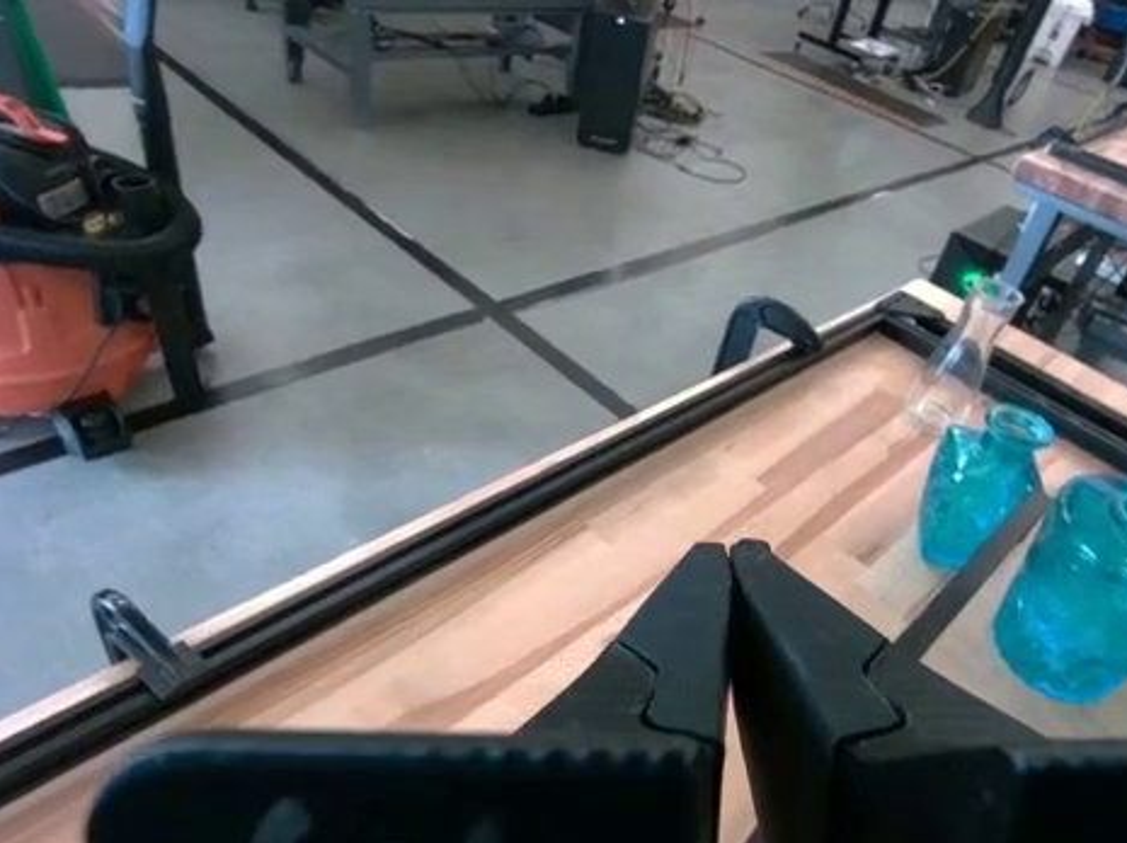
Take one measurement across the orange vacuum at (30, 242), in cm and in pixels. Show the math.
Real span ≈ 57.6 cm
Edges: (4, 414), (50, 117)
Span in the image = √((50 − 4)² + (414 − 117)²) = 301 px
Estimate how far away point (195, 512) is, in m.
1.565
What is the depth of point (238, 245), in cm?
238.4
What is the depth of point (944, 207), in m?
4.066
